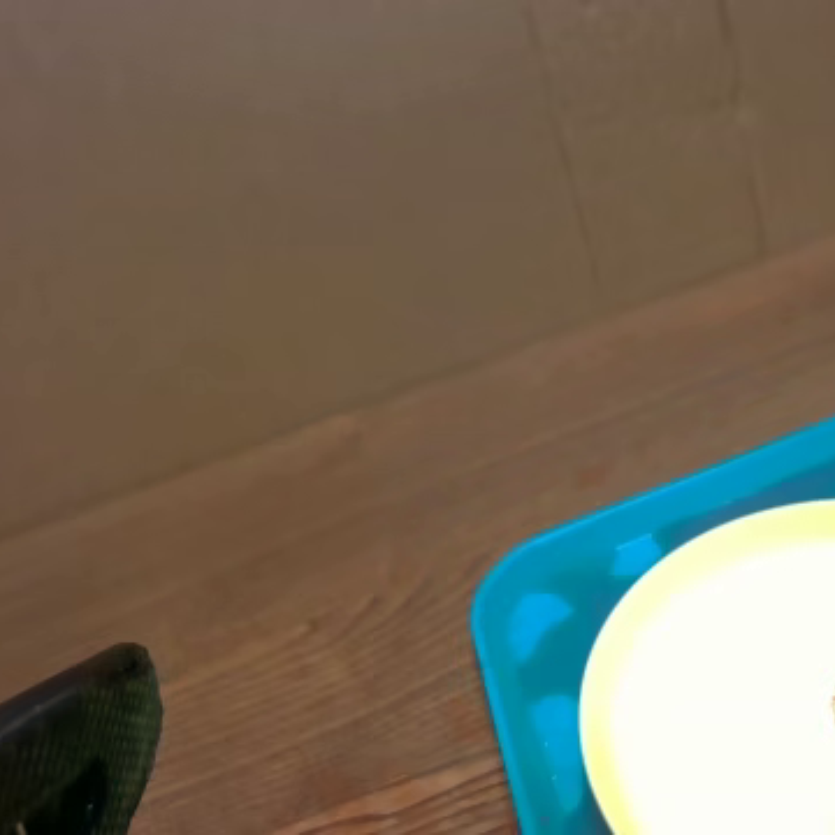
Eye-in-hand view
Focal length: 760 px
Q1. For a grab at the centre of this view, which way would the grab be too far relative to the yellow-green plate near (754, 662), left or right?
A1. Left.

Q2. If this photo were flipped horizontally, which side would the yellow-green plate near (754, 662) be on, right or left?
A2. Left.

